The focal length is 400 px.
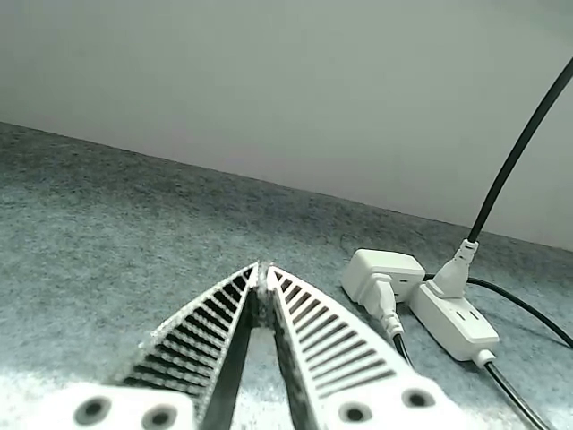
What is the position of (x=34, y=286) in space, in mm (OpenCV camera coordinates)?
(-113, 31, 181)

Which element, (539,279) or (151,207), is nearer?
(151,207)

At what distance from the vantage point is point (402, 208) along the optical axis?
16.42 inches

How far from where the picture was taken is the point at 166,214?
0.270 meters

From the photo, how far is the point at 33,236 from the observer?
0.209m

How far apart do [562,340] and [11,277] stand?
343mm

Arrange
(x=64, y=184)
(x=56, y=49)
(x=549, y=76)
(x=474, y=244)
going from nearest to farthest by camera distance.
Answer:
(x=474, y=244)
(x=64, y=184)
(x=56, y=49)
(x=549, y=76)

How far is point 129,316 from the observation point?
184 millimetres

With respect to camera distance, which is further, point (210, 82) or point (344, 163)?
point (344, 163)

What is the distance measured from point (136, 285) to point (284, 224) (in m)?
0.133

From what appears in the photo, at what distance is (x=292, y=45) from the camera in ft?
1.062

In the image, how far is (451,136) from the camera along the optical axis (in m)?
0.388

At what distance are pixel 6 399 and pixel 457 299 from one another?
0.758 feet

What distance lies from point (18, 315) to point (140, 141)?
0.204m

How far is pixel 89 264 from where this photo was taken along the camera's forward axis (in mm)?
205

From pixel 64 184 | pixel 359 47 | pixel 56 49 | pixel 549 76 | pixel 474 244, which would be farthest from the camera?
pixel 549 76

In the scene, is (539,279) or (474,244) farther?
(539,279)

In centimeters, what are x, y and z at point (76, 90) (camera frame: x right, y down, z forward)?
(-16.2, -9.7, 31.4)

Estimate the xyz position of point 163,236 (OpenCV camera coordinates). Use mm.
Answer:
(-75, 12, 247)

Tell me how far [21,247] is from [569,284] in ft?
1.483

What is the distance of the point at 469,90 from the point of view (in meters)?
0.368

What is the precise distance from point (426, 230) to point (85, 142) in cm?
31.2

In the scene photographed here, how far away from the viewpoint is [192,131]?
13.52 inches
